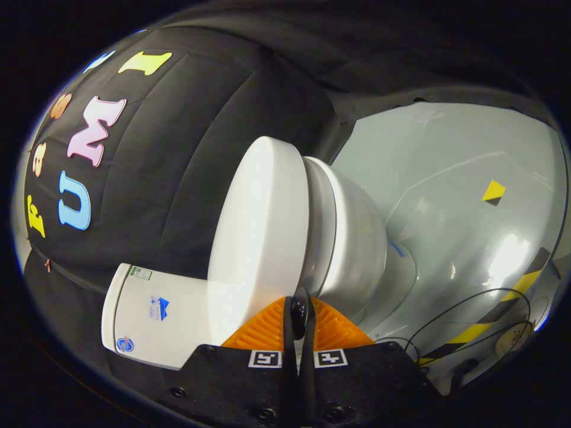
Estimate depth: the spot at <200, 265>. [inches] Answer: 36.1 in.
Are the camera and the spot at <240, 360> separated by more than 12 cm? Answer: no
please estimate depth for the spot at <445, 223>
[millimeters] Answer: I'd say 295 mm.
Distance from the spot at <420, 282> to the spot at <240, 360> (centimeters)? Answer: Best guess: 37.7 cm.
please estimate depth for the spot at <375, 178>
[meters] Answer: The camera is 0.535 m from the spot at <375, 178>.
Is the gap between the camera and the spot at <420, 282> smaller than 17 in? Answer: yes
